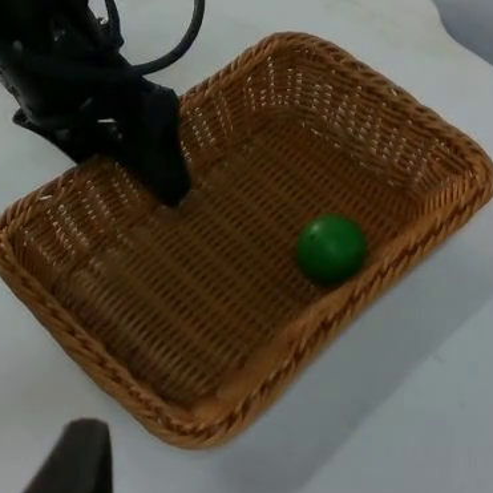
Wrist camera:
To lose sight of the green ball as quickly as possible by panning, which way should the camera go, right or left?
left
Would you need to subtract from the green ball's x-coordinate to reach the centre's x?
yes
